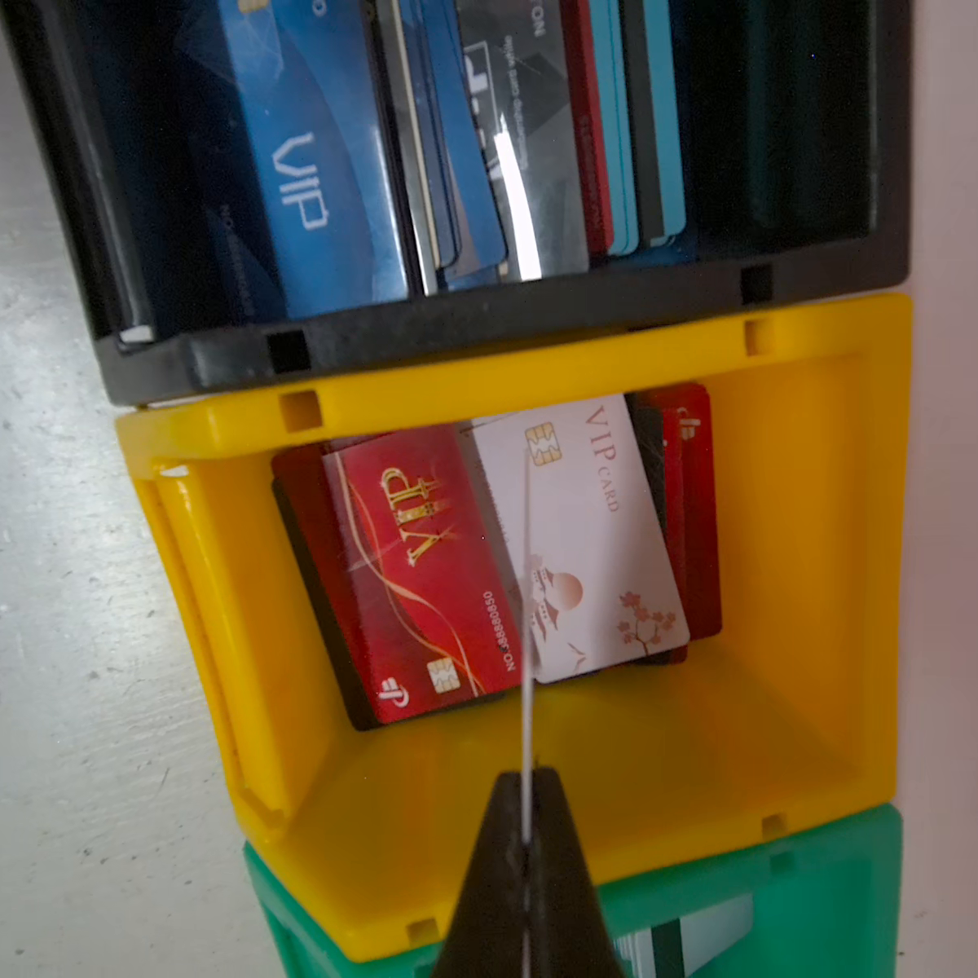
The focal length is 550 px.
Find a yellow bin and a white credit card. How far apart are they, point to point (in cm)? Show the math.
Yellow bin: pixel (708, 755), depth ~ 15.3 cm
White credit card: pixel (594, 565), depth ~ 17.6 cm
Offset across the image ~ 5.6 cm
Depth offset = 17.6 - 15.3 = 2.3 cm
Distance = sqrt(offset across the image**2 + depth offset**2) = sqrt(5.6**2 + 2.3**2) = 6.1 cm
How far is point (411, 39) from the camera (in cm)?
13.9
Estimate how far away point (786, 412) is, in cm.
14.4
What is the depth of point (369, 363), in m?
0.099
